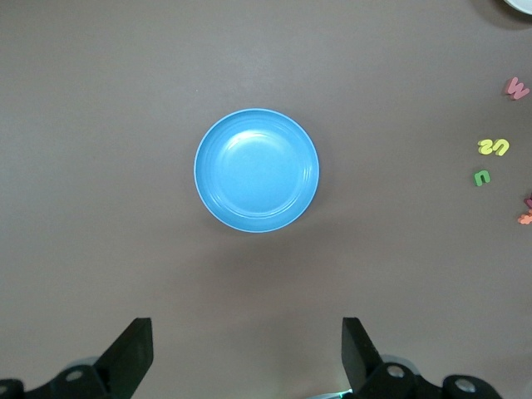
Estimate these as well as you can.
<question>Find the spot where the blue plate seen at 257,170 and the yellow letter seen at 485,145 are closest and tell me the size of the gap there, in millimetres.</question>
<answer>269</answer>
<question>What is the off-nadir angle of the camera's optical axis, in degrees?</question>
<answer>12</answer>
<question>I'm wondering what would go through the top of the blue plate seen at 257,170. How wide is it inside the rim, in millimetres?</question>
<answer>185</answer>
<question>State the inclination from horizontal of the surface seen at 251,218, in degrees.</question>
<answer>24</answer>
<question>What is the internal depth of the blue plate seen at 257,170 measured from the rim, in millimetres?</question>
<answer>17</answer>
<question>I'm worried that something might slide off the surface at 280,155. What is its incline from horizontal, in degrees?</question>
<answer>2</answer>
